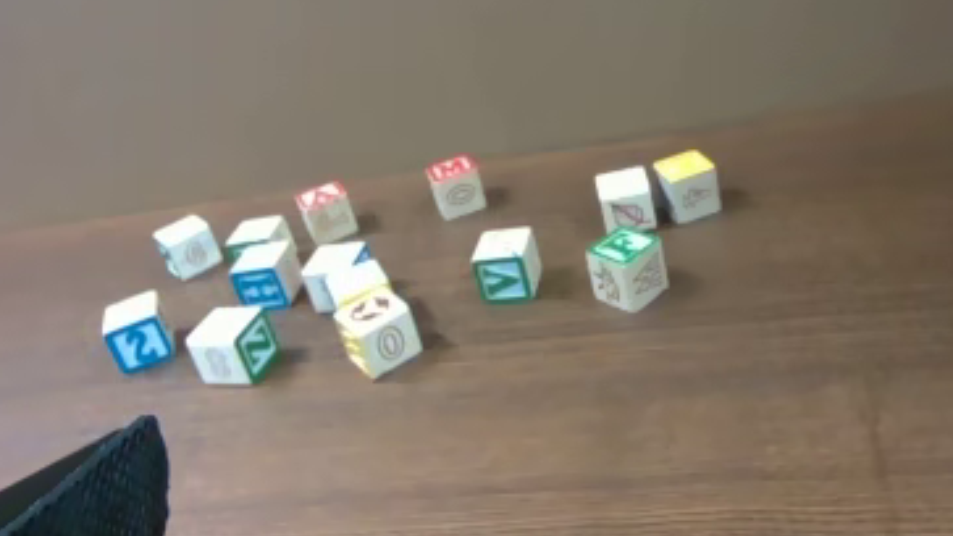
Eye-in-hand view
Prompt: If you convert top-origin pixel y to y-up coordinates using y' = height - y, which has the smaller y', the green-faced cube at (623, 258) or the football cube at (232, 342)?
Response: the football cube

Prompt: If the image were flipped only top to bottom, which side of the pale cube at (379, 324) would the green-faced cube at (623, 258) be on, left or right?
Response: right

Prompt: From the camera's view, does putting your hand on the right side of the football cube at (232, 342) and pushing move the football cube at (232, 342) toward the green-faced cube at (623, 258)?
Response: no

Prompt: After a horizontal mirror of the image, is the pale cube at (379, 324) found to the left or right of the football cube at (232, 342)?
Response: left

